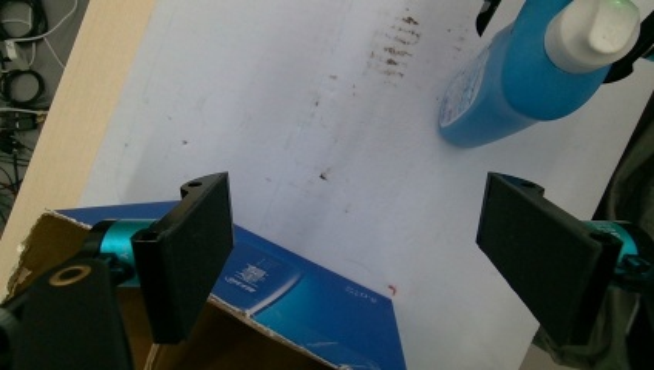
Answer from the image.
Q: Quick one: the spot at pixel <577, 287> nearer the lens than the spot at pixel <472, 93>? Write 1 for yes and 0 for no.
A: 1
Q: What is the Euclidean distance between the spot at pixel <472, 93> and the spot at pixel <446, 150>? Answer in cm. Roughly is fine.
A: 11 cm.
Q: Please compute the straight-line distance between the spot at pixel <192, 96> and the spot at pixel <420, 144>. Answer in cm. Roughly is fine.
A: 25 cm.
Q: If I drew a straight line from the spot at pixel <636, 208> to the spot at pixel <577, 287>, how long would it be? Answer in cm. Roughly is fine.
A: 39 cm.
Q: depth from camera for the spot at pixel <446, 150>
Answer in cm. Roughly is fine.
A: 34 cm.
